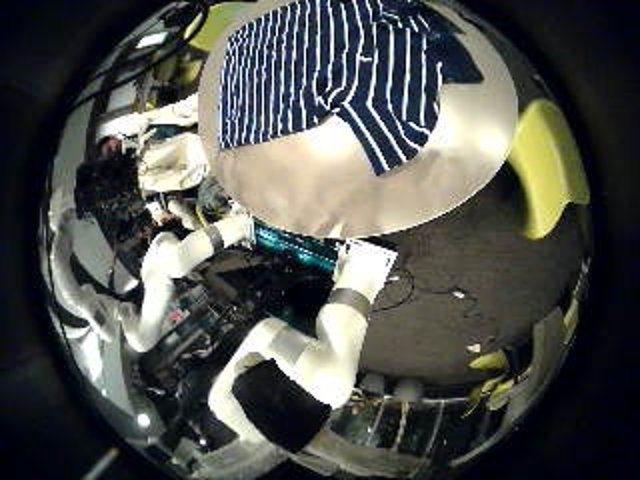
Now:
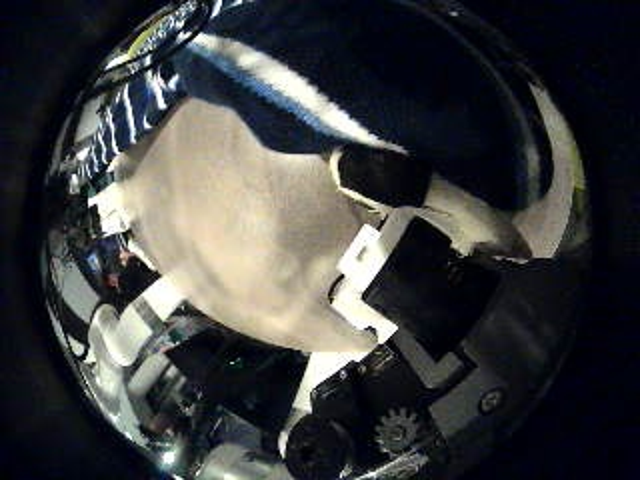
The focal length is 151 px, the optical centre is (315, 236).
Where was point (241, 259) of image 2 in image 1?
[342, 177]
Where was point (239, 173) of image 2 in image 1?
[353, 149]
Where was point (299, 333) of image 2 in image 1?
[354, 217]
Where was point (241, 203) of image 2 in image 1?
[351, 157]
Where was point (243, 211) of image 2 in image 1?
[350, 159]
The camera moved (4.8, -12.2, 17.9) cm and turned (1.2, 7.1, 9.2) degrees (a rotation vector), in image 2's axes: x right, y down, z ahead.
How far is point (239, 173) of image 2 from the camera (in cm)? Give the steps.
Same point in image 1: (353, 149)
Lens distortion: too large to triangulate
Depth ≈ 6.4 cm
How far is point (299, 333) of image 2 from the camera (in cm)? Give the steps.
Same point in image 1: (354, 217)
Lens distortion: too large to triangulate
Depth ≈ 11.6 cm
